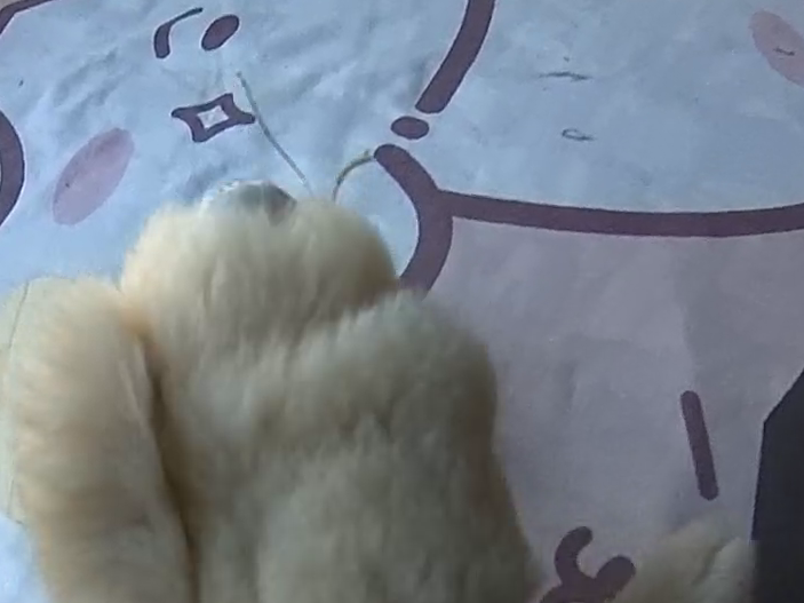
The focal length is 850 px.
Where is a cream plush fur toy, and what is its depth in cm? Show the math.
Location: (252, 476)
Opposite edges: (45, 582), (506, 484)
Size in pixels = √((506 - 45)² + (582 - 484)²) = 471 px
Actual size ≈ 6.1 cm
Depth = focal length × actual size / size in pixels = 850 × 6.1 / 471 = 11.0 cm
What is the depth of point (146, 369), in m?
0.11
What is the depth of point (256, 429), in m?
0.11
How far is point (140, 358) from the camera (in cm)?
10.8
